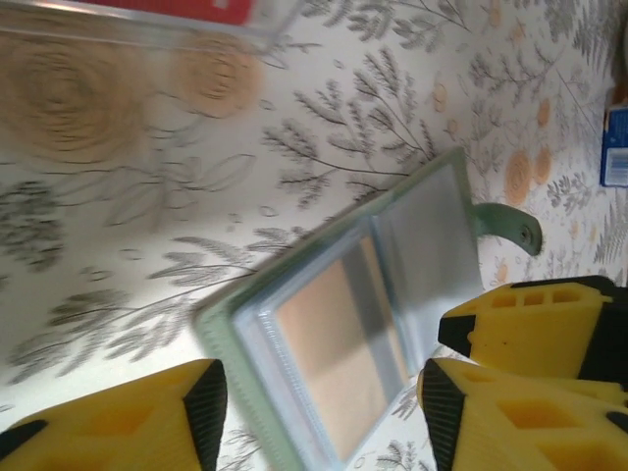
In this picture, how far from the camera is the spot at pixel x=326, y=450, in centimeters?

17

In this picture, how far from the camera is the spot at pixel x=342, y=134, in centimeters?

16

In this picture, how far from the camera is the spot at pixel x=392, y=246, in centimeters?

18

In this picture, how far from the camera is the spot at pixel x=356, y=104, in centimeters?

16

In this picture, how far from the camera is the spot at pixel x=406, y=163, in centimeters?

18

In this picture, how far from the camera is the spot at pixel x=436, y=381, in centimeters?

8

